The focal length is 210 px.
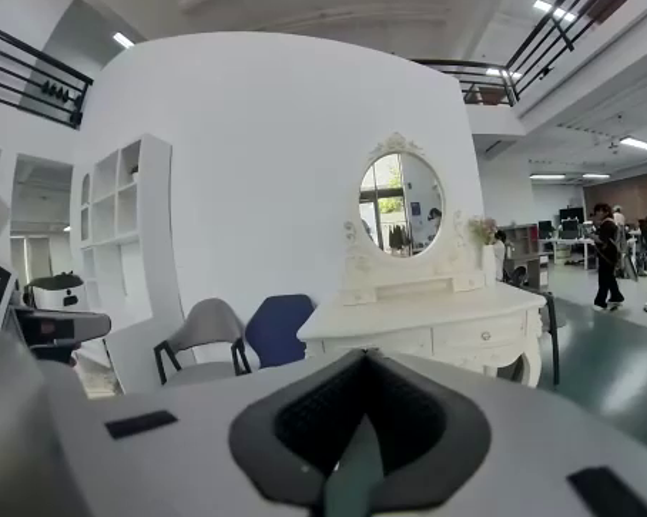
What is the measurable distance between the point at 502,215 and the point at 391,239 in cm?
377.3

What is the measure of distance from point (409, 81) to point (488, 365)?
59.58 inches

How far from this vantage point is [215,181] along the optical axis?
1249mm

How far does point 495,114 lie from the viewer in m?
2.119

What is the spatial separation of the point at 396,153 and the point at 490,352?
1016mm

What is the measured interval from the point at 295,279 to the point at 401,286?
567mm

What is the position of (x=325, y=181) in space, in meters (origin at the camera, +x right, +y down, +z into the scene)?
(0.004, -0.412, 1.117)

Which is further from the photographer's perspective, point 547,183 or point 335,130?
point 547,183

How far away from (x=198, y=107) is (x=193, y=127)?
15.3 centimetres

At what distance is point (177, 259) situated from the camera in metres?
1.354

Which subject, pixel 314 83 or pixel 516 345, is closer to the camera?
pixel 516 345

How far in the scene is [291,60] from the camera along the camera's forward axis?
1.093 metres

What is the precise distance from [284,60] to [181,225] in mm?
1262

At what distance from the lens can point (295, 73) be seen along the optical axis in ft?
3.591

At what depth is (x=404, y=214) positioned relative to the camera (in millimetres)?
1044

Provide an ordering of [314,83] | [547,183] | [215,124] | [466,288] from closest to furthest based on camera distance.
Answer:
[466,288], [314,83], [215,124], [547,183]

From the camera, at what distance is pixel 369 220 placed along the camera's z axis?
1.071 m

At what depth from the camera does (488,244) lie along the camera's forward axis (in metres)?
0.863

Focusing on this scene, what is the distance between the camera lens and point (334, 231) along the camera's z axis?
3.719ft

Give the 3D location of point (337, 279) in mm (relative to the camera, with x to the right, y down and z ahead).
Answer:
(71, 116, 1155)

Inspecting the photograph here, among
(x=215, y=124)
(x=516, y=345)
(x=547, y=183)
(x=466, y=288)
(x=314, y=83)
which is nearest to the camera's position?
(x=516, y=345)

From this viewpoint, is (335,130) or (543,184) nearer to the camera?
(335,130)

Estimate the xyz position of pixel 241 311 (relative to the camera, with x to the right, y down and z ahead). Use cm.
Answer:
(-49.9, 31.8, 128.6)
